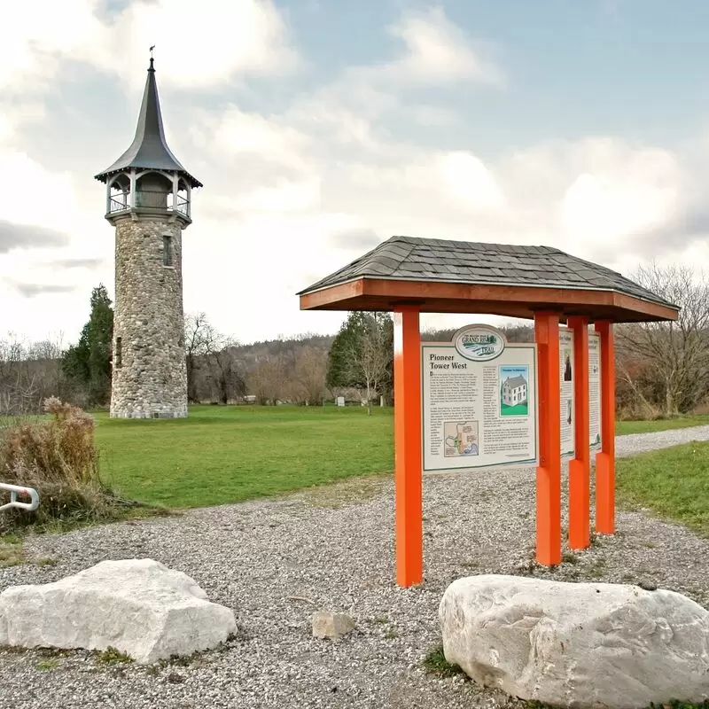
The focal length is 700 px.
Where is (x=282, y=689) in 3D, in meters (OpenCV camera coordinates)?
(-0.41, 1.91, 3.99)

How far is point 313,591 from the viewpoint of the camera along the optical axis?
229 inches

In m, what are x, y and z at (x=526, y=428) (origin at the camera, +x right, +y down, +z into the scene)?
(1.55, 0.66, 6.26)

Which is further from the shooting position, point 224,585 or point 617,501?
point 617,501

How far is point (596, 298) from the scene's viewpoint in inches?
240

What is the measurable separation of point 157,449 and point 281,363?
132 ft

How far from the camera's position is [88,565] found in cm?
677

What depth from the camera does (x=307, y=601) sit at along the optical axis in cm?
557

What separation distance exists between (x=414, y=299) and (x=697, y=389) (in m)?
31.5

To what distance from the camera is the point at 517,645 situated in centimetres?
366

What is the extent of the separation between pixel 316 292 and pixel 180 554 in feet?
10.8

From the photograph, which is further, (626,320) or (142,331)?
(142,331)

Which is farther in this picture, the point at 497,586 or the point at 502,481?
the point at 502,481

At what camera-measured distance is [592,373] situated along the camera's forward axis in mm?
7266

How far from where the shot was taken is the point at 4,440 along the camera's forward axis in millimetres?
8812

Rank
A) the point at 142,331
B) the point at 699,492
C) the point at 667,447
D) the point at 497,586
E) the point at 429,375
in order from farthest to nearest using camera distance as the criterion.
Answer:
the point at 142,331
the point at 667,447
the point at 699,492
the point at 429,375
the point at 497,586

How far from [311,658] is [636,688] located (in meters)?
1.94

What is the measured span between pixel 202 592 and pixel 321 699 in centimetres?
157

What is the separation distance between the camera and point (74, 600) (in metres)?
4.60

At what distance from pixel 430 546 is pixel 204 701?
3.86m

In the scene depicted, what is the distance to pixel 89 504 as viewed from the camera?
8922mm

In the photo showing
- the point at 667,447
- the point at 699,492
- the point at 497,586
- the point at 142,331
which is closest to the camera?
the point at 497,586

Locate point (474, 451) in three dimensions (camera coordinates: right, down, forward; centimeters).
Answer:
(103, 83, 600)
